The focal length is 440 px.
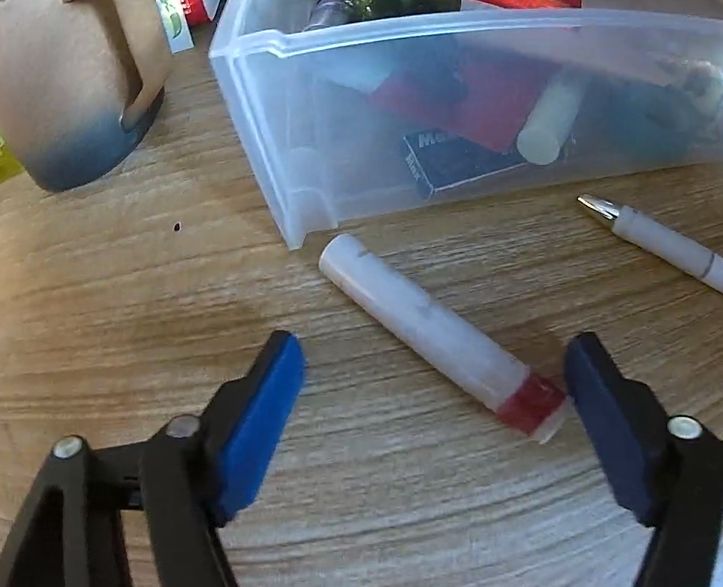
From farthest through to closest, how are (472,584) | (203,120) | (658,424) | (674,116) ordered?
(203,120), (674,116), (472,584), (658,424)

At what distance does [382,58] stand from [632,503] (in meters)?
0.11

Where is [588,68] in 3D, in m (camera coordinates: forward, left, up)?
(0.095, -0.060, 0.060)

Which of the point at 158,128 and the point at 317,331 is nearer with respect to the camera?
the point at 317,331

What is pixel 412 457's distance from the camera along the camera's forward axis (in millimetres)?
114

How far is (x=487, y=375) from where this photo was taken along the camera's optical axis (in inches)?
4.40

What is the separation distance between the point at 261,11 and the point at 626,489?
14.5cm

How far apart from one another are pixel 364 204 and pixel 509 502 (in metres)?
0.10

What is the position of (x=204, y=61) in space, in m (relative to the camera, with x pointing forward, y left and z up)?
(0.214, 0.094, 0.126)

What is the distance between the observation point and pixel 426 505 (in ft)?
0.35

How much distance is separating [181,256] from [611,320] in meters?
0.15

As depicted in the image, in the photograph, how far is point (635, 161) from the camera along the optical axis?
140mm

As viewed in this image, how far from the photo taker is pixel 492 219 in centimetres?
14.5

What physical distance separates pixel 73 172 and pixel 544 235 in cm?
20.2

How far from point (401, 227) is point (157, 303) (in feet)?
0.30

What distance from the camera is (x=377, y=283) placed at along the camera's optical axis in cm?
12.9

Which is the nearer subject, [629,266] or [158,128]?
[629,266]

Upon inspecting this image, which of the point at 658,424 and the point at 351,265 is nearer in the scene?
the point at 658,424

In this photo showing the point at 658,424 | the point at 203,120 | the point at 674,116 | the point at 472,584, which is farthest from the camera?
the point at 203,120

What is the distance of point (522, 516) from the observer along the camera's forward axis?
0.10 m

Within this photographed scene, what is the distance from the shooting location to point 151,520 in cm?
5.9

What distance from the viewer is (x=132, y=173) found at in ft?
0.58

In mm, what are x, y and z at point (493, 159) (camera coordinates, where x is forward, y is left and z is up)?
(129, -41, 42)
